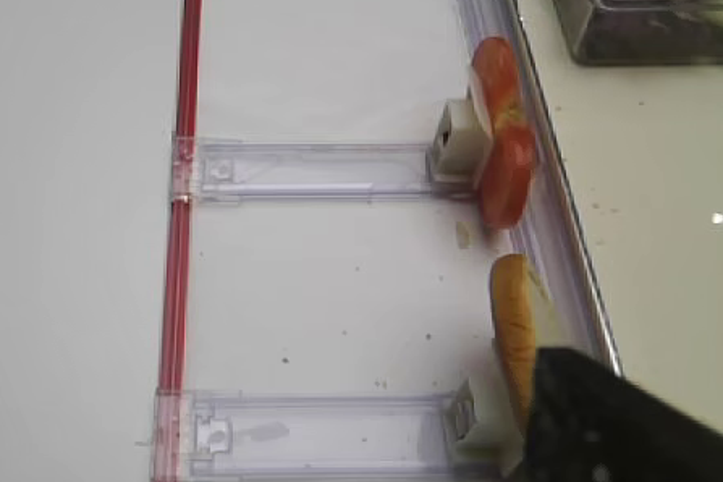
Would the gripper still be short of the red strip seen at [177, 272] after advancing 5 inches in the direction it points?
Yes
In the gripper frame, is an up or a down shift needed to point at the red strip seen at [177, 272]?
Down
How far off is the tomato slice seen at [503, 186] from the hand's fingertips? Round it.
Approx. 26 centimetres
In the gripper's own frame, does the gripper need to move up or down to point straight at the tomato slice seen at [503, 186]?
Down
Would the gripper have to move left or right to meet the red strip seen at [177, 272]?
Left
